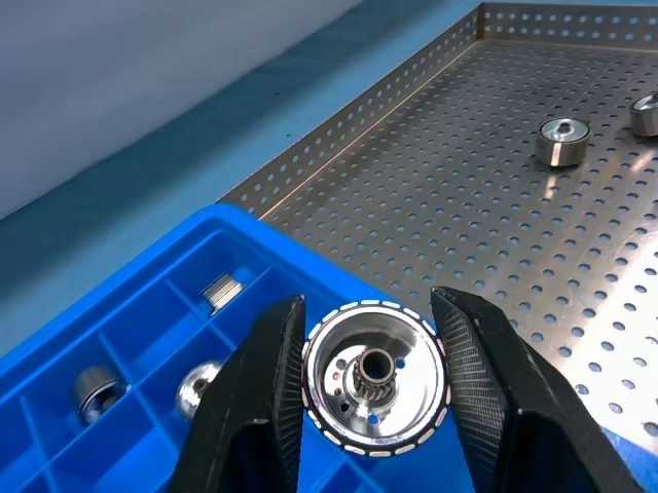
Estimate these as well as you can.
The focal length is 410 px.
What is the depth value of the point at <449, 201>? About 32.1 centimeters.
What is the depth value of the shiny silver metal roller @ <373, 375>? About 9.5 centimeters.
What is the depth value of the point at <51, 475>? About 19.5 centimeters.
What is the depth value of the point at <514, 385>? About 6.5 centimeters.
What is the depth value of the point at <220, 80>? About 52.3 centimeters.
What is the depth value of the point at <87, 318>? About 24.8 centimeters.
